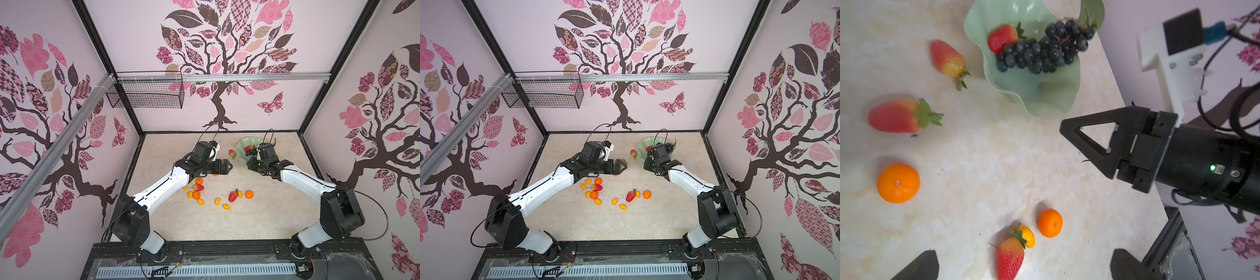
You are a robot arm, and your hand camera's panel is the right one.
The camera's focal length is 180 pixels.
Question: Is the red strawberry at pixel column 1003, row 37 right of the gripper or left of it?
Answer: Should be left.

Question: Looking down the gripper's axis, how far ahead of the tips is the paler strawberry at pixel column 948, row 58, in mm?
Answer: 236 mm forward.

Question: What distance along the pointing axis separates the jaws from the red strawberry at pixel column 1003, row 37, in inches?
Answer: Looks like 12.4 in.

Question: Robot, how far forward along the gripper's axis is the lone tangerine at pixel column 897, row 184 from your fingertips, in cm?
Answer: 10.9 cm more.

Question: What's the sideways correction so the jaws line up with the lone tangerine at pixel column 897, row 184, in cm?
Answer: 13.7 cm left, more or less.

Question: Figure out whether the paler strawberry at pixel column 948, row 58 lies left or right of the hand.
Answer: Going by the photo, left.

